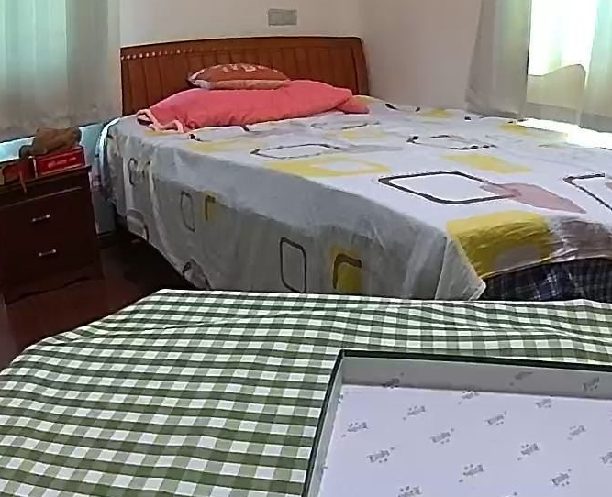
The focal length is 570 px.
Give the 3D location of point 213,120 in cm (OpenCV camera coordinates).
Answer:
(-37.1, -52.5, 221.7)

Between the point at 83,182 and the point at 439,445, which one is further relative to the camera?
the point at 83,182

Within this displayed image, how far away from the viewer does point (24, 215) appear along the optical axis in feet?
6.71

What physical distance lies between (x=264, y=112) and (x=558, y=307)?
70.44 inches

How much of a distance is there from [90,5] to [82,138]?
61.0 centimetres

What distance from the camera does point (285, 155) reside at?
1398 mm

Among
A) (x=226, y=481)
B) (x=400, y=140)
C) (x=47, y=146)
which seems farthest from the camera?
(x=47, y=146)

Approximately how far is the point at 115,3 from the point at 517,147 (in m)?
1.79

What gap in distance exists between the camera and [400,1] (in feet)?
9.13

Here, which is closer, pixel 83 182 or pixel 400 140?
pixel 400 140

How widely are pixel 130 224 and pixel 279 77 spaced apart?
0.94 metres

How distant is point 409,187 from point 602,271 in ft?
1.36

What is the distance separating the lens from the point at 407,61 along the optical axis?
283.5 cm

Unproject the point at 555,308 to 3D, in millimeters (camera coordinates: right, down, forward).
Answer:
(341, 72, 718)

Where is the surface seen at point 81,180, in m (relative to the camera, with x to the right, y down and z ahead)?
(-0.897, -0.308, 2.140)

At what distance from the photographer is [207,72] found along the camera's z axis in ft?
8.15

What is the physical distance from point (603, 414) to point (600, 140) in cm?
175.5

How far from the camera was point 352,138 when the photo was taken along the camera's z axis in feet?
5.53

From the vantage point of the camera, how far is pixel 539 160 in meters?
1.43

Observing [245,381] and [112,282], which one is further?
[112,282]

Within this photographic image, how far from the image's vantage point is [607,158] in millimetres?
1602

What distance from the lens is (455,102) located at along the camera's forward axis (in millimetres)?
2597

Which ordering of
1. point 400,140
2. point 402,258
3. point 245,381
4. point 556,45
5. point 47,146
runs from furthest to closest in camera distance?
point 47,146 > point 556,45 > point 400,140 > point 402,258 > point 245,381
